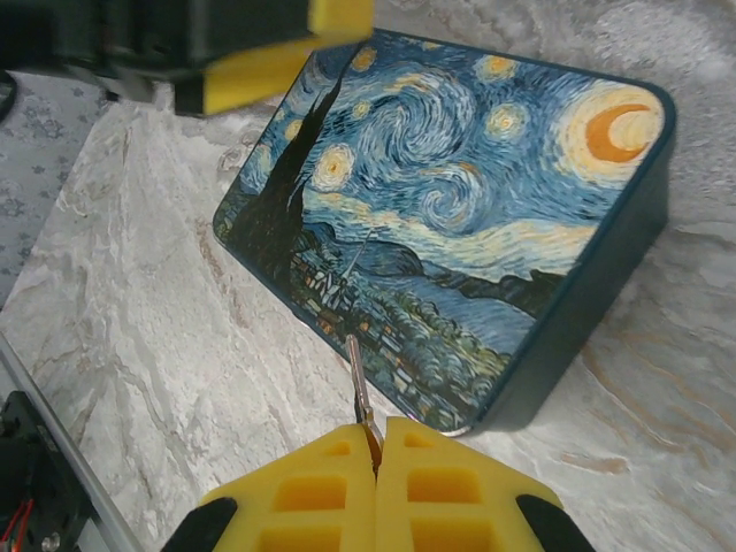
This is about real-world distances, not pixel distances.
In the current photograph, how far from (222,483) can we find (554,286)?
24.4 cm

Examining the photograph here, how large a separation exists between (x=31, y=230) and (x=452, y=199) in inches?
26.01

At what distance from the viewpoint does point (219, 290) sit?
13.26 inches

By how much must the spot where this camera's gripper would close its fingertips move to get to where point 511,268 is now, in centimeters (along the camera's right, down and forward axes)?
(4.4, -3.8, 5.0)

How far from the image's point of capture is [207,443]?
29.8 centimetres

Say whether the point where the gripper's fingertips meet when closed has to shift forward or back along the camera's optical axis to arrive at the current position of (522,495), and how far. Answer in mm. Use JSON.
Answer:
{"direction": "back", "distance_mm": 30}

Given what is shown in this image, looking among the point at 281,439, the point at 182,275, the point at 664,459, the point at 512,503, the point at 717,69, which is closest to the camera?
the point at 512,503

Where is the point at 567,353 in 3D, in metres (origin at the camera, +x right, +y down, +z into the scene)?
(0.079, 0.031, 0.178)

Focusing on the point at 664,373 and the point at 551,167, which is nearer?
the point at 551,167

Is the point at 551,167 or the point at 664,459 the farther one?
the point at 664,459

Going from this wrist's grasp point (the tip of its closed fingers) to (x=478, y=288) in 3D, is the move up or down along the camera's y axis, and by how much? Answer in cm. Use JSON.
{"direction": "up", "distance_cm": 3.2}

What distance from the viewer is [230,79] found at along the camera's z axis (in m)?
0.23

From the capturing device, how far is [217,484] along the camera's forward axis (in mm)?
282

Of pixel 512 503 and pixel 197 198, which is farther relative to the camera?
pixel 197 198

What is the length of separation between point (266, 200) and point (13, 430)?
0.41 metres

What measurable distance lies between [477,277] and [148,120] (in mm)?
464

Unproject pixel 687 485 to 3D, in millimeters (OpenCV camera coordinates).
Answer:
(116, 76, 162)

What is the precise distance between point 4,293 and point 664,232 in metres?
0.74

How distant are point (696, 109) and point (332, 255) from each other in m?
0.17

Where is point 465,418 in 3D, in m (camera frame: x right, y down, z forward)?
(0.029, 0.044, 0.138)

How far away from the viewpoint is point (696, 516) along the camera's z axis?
0.519ft

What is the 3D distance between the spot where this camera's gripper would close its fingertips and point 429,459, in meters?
0.02

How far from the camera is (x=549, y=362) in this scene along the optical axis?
0.16 meters

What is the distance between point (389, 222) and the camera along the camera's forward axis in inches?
6.85

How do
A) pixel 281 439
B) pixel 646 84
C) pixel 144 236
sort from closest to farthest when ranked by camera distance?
pixel 646 84, pixel 281 439, pixel 144 236

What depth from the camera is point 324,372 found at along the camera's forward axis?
0.26m

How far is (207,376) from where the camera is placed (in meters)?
0.32
